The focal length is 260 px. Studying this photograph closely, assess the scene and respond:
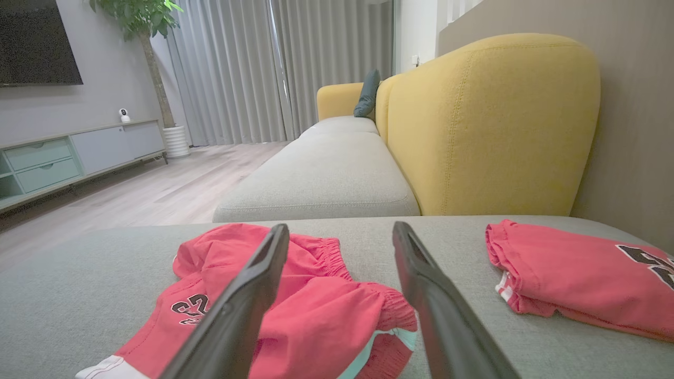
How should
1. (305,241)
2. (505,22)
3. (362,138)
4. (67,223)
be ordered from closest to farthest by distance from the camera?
1. (305,241)
2. (505,22)
3. (362,138)
4. (67,223)

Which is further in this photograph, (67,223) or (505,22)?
(67,223)

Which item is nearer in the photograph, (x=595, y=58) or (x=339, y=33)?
(x=595, y=58)

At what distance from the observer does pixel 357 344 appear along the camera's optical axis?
0.501 feet

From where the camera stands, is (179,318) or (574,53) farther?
(574,53)

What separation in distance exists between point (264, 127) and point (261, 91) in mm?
483

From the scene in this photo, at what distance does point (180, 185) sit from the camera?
2.081 m

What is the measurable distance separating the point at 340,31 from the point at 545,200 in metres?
3.546

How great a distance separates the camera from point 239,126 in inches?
149.66

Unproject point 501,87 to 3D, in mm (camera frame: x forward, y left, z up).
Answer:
(465, -299, 226)

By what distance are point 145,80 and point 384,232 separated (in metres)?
3.835

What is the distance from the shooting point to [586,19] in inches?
19.91

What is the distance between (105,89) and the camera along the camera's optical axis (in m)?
2.490

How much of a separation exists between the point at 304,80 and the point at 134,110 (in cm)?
206.2

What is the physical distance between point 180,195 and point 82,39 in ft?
6.374

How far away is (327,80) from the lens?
3496 millimetres

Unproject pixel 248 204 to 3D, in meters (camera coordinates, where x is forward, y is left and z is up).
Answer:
(0.678, 0.232, 0.016)

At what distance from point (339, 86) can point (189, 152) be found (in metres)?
2.219

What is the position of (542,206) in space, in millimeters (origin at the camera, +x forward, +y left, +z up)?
(541, -436, 10)

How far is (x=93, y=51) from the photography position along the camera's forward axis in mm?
2340

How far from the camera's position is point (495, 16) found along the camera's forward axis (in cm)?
87.9

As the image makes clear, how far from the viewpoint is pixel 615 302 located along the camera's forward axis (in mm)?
214

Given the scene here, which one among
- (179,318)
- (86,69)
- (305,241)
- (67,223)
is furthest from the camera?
(86,69)
